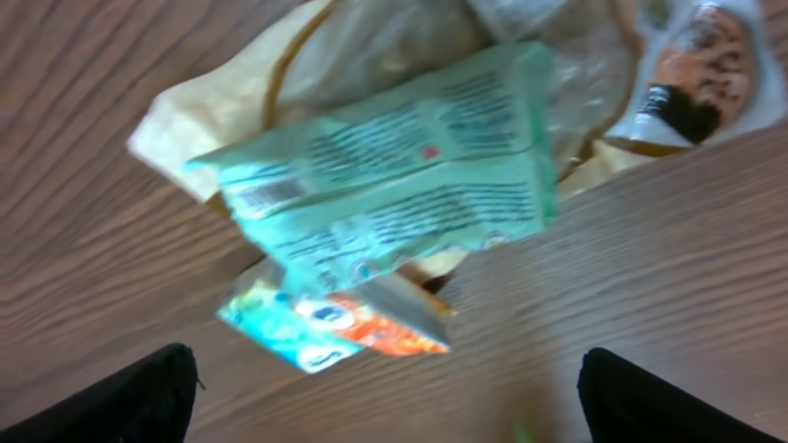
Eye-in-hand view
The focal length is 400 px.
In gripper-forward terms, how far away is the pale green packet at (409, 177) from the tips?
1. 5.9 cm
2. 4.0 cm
1.
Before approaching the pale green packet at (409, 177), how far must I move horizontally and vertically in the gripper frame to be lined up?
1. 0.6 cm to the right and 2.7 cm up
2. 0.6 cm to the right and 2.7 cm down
1.
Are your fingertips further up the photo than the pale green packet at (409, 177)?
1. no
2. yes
1.
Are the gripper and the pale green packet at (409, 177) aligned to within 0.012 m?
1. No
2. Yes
1.
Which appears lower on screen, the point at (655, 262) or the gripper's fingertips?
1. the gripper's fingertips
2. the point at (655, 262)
1.
